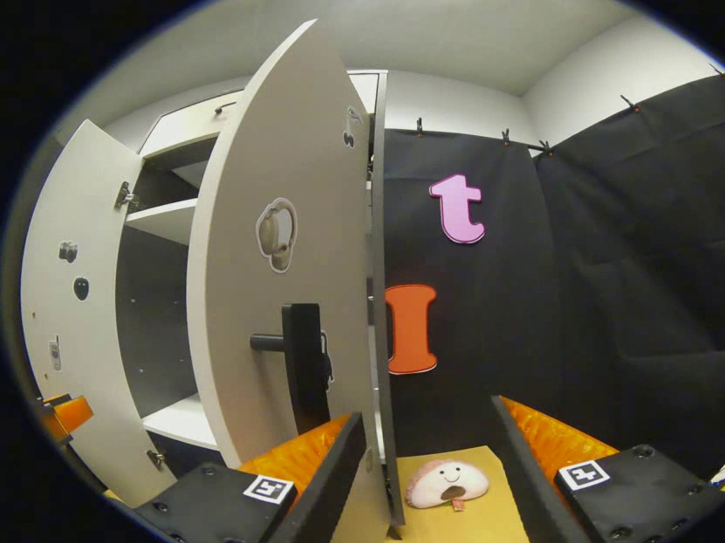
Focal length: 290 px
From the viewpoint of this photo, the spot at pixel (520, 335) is 34.2 inches away.
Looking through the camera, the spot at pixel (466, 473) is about 18.8 inches away.
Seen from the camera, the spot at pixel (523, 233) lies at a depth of 36.9 inches.
